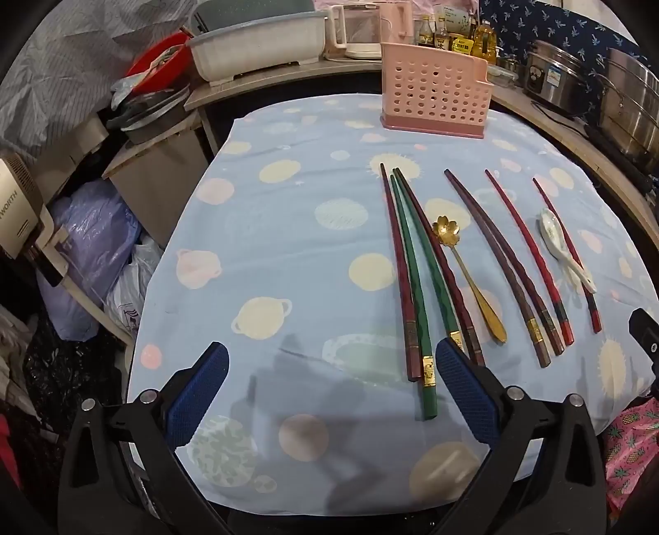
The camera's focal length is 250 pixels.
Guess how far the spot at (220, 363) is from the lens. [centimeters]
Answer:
9.9 centimeters.
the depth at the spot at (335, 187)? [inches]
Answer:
10.2 inches.
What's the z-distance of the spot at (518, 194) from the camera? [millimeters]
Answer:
245 millimeters.
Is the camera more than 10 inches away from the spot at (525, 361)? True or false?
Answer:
False.
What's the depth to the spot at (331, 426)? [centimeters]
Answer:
12.7 centimeters.
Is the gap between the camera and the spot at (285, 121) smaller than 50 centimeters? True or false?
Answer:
True.
